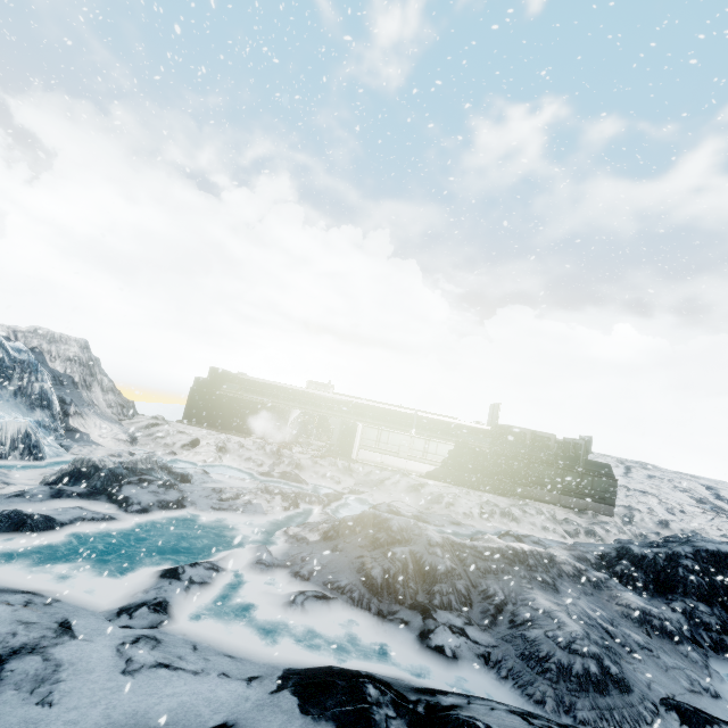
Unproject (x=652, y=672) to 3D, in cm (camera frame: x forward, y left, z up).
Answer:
(858, -680, -728)

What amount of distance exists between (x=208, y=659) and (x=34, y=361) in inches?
855

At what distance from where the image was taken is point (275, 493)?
16.7 metres

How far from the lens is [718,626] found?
36.9 ft

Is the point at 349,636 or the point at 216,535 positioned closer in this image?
the point at 349,636

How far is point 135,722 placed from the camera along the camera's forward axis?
4613 millimetres

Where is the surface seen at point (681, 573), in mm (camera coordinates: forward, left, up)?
(13086, -11430, -7545)

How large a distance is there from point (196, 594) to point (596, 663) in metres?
8.79

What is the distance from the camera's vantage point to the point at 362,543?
11477mm

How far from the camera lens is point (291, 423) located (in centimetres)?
2770

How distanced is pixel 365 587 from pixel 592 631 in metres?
5.74

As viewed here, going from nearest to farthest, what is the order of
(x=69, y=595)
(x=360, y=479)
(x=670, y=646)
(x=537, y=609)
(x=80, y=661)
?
(x=80, y=661) < (x=69, y=595) < (x=537, y=609) < (x=670, y=646) < (x=360, y=479)

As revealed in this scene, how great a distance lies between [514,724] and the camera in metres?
5.04

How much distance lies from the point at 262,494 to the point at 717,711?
14647mm

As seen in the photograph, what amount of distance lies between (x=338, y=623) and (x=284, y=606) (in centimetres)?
130

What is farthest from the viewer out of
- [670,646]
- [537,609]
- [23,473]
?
[23,473]

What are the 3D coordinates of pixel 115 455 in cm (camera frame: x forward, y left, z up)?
(1798, 1228, -452)

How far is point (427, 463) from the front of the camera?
87.3 ft

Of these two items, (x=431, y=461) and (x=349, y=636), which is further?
(x=431, y=461)

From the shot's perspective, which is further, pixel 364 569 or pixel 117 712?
pixel 364 569

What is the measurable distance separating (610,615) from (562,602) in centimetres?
166

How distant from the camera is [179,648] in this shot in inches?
244

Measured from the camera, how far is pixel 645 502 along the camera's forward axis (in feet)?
104
